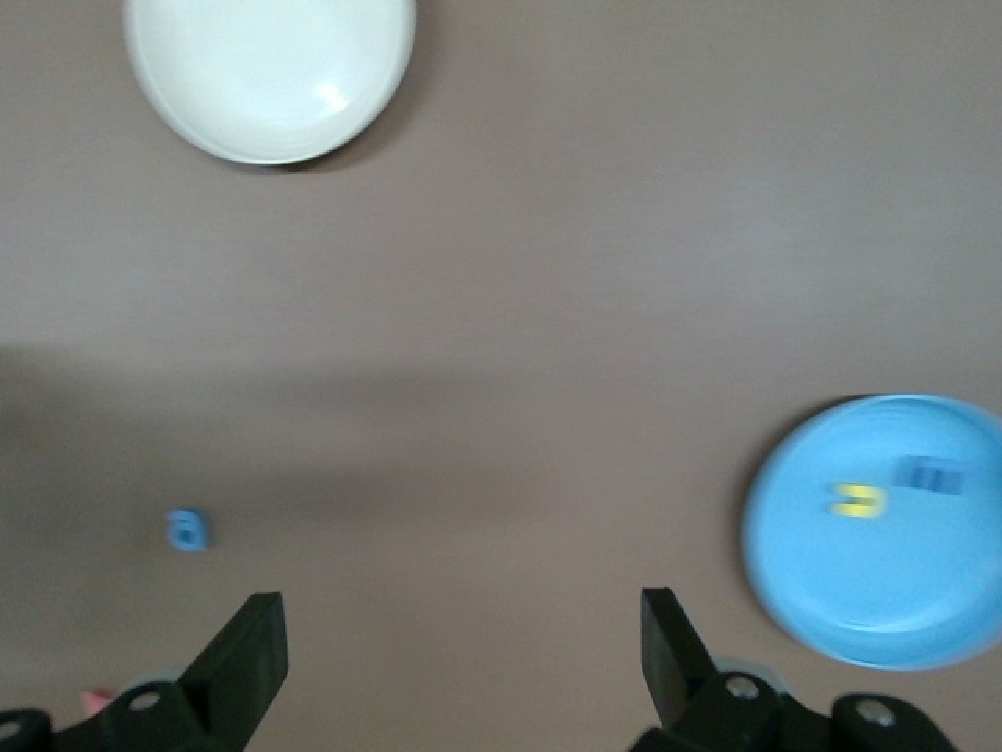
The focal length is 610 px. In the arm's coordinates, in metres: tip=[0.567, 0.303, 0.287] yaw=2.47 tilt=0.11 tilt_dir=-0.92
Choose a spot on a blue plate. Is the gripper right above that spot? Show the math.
Blue plate: at (941, 596)
Spot straight below the gripper: (526, 423)
Error right in the picture: about 0.301 m
Error up in the picture: about -0.126 m
Picture right, in the arm's axes = (cos(yaw), sin(yaw)) = (cos(2.47), sin(2.47)) = (-0.783, 0.622)
Picture up, in the arm's axes = (-sin(yaw), cos(yaw)) = (-0.622, -0.783)
Move = error right * picture right + error up * picture up = 0.301 * (-0.783, 0.622) + (-0.126) * (-0.622, -0.783) = (-0.157, 0.286) m
Target = tip + move = (0.567, 0.303) + (-0.157, 0.286) = (0.410, 0.589) m
Distance to move = sqrt((-0.157)^2 + 0.286^2) = 0.326 m
Lined up (within 0.02 m)? 0.326 >= 0.02, so no
